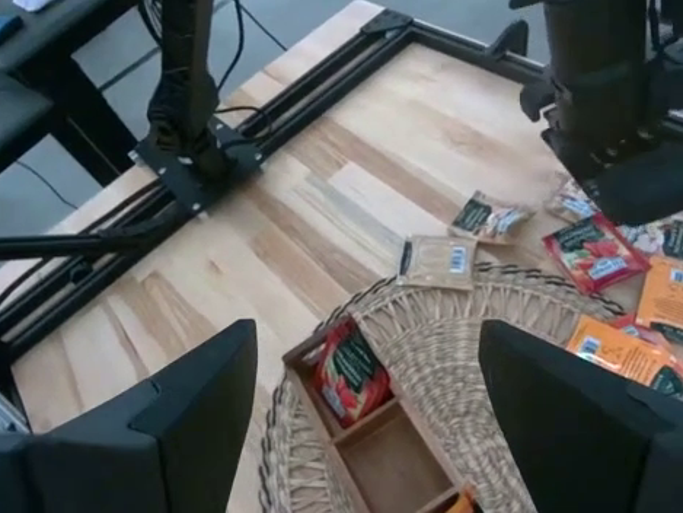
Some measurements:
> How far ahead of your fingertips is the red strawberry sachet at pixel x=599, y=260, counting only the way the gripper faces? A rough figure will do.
32 centimeters
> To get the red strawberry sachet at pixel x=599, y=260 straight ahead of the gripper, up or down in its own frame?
down
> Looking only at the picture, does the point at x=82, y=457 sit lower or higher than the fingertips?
lower
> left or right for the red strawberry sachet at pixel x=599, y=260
right
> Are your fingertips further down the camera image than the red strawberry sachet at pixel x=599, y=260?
yes
